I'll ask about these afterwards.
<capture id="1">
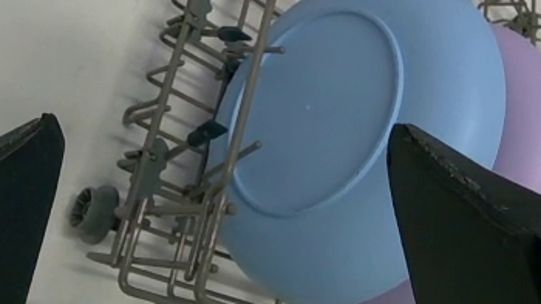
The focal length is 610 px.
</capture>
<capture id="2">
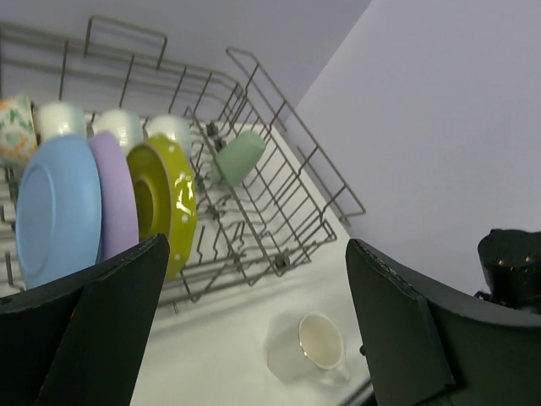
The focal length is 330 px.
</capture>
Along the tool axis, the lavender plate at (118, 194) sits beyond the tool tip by 13.2 centimetres.
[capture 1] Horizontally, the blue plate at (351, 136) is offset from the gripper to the right.
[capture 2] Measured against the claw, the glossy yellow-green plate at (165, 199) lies left.
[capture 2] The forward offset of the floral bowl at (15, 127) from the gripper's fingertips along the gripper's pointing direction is 26.3 centimetres.
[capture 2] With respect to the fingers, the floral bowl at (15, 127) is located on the left.
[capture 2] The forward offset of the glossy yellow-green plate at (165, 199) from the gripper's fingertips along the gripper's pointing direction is 17.6 centimetres.
